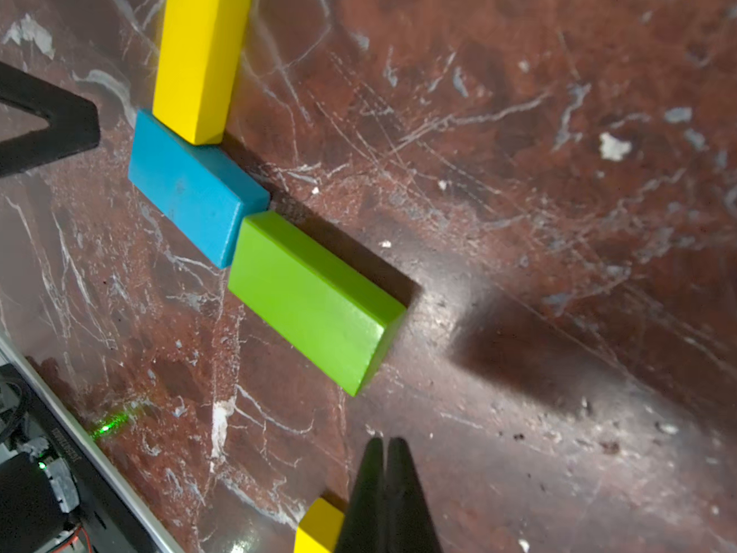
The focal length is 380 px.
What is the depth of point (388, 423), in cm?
13.4
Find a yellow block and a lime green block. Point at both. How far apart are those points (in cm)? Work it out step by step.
Yellow block: at (208, 8), depth ≈ 11.8 cm
Lime green block: at (324, 306), depth ≈ 11.8 cm
Difference across the image ≈ 9.4 cm
Depth difference = 11.8 - 11.8 = 0.0 cm
Distance = √(difference across the image² + depth difference²) = √(9.4² + 0.0²) = 9.4 cm
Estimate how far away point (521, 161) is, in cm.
9.6
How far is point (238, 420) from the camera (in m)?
0.176
